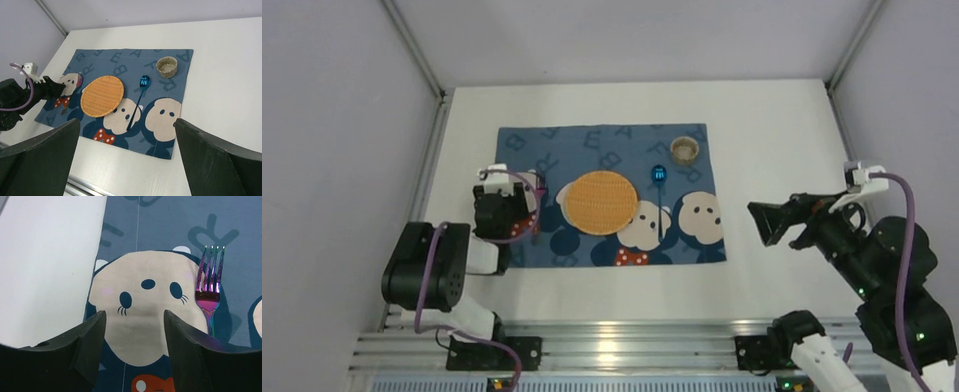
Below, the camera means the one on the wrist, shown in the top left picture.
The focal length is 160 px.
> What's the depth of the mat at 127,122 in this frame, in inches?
approximately 20.8 inches
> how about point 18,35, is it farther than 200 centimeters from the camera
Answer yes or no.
no
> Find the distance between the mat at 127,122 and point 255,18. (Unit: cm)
approximately 59.1 centimeters
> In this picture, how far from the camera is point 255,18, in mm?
approximately 571 millimeters
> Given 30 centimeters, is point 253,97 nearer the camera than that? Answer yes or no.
no
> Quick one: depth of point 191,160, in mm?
approximately 112 millimeters
